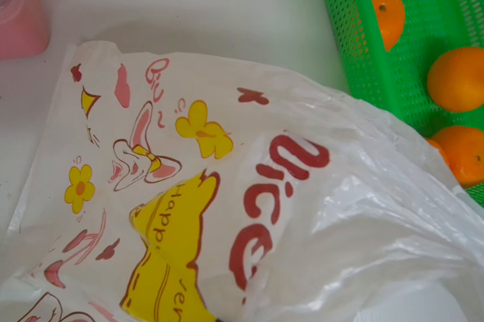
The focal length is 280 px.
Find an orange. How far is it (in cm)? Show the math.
Location: (463, 74)
Edge pixels: (453, 49), (471, 110)
Size in the image = sqrt((471 - 453)**2 + (110 - 49)**2) = 64 px
Physical size ~ 7.7 cm
Distance from the camera = focal length * physical size / size in the image = 280 * 7.7 / 64 = 33.7 cm
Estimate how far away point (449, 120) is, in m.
0.401
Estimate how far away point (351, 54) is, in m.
0.334
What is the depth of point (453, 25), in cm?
41.8
